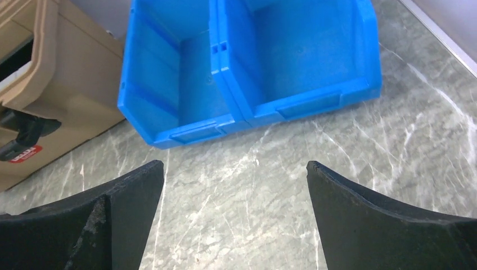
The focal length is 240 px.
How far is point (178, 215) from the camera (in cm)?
35.7
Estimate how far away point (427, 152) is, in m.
0.258
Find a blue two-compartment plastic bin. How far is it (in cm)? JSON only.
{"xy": [237, 64], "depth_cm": 27.9}
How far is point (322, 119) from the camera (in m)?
0.315
